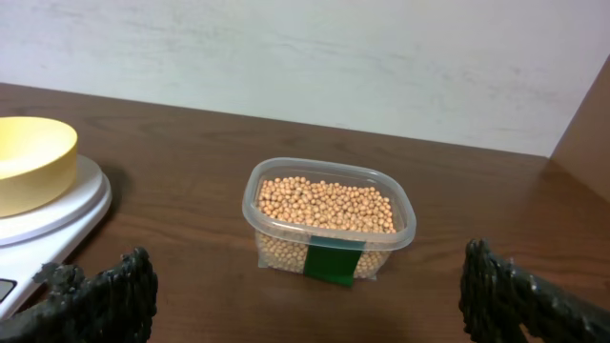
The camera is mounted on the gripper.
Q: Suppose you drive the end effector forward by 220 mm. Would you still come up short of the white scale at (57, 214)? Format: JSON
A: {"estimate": false}
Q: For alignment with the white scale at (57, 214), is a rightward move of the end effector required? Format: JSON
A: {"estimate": false}
